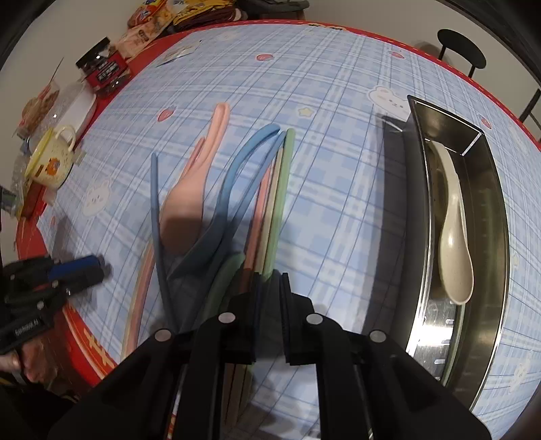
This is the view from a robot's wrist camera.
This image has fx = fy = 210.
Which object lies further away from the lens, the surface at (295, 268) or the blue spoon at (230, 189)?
The blue spoon at (230, 189) is deeper.
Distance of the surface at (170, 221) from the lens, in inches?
5.8 inches from the camera.
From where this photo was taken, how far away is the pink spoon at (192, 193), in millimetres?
149 millimetres.
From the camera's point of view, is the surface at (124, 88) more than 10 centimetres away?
yes
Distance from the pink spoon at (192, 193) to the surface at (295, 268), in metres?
Roughly 0.093 metres.
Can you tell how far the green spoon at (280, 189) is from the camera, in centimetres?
Roughly 15.3 centimetres.
